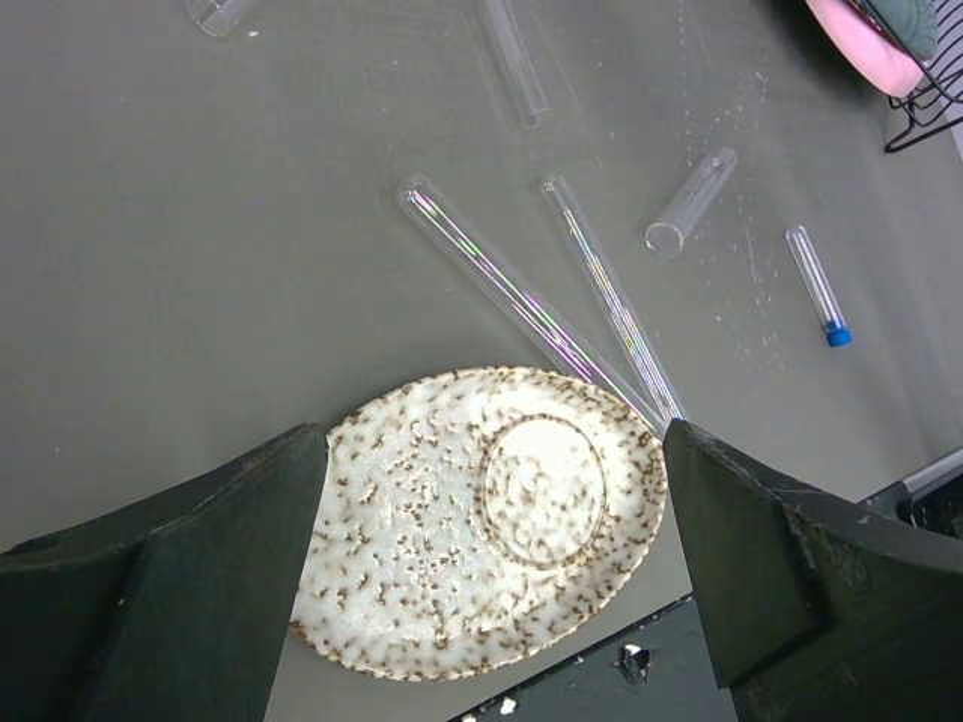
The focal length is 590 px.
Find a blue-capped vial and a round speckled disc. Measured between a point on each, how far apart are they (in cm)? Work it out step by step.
Blue-capped vial: at (834, 324), depth ≈ 39.7 cm
Round speckled disc: at (492, 497), depth ≈ 24.2 cm
Gap across the image ≈ 24.7 cm
Depth gap = 39.7 - 24.2 = 15.5 cm
Total distance = sqrt(gap across the image^2 + depth gap^2) = sqrt(24.7^2 + 15.5^2) = 29.2 cm
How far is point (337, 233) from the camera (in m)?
0.242
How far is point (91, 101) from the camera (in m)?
0.206
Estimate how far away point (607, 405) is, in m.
0.271
